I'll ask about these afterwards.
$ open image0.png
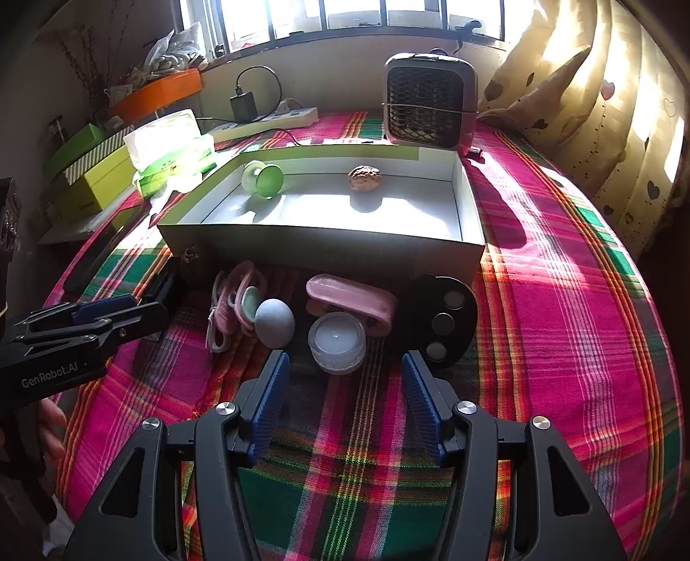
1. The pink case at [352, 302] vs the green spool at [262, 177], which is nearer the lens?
the pink case
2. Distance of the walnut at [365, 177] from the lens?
about 21.5 cm
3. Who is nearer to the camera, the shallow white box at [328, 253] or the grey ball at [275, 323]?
the grey ball
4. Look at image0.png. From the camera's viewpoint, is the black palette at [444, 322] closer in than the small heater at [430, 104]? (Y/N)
Y
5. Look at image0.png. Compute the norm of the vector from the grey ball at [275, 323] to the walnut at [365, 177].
about 15.2 cm
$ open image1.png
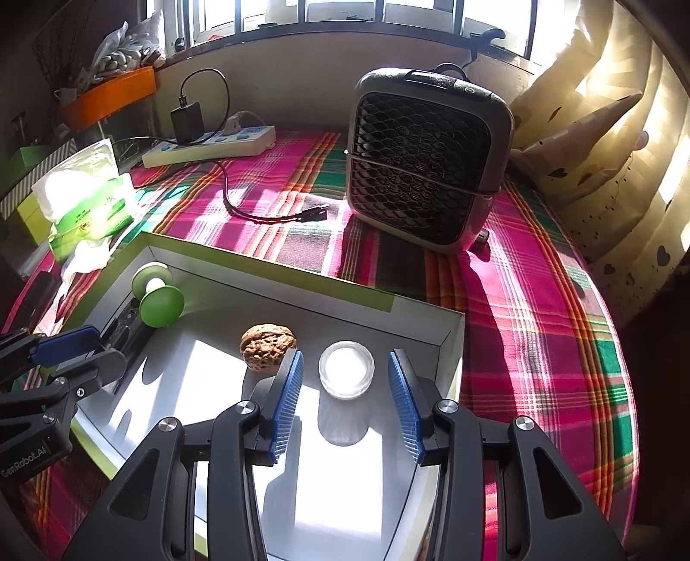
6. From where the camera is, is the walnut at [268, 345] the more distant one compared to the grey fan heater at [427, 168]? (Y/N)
N
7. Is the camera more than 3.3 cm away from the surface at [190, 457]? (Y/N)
Y
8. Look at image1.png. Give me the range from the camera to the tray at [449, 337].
about 13.7 cm
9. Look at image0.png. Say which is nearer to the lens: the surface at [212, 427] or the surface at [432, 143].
the surface at [212, 427]
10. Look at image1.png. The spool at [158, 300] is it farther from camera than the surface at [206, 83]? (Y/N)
N
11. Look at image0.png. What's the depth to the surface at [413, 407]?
about 9.3 cm
